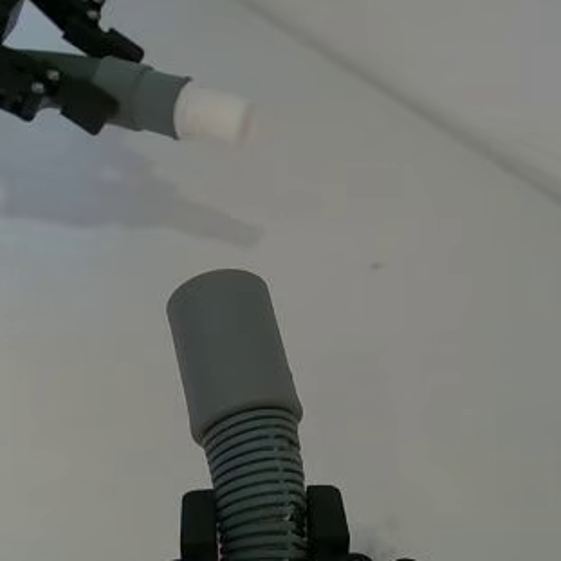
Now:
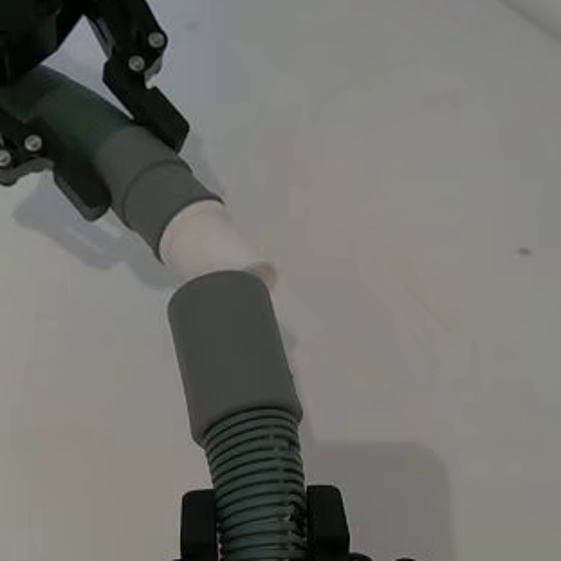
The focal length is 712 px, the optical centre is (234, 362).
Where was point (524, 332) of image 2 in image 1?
[372, 326]
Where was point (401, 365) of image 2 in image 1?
hidden
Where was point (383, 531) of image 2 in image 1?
hidden
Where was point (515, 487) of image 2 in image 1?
[366, 449]
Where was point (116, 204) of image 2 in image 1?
moved
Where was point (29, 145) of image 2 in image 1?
moved
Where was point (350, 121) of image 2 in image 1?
[219, 163]
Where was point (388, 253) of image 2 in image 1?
[253, 267]
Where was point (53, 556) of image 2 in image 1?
out of view
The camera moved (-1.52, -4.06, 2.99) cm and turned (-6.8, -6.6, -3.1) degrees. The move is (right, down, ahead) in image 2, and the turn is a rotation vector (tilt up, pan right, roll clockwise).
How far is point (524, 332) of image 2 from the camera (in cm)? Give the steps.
Same point in image 1: (372, 326)
Lens distortion: small
Without the rotation = (372, 326) rotated by (6.8, 6.6, 3.1) degrees = (466, 248)
Parallax in y = 248 − 332 = -84 px
Pixels from centre = 248 − 362 = -114 px
Depth = (focal length × move down − pixels from centre × move ahead) / parallax = (712 × (-4.06) − (-114) × 2.99) / (-84) = (-2890.72 − (-340.86)) / (-84) = -2549.86 / (-84) = 30.4 cm
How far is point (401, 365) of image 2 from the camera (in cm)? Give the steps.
Same point in image 1: hidden, so can't triangulate
Depth by eye ≈ 28.8 cm
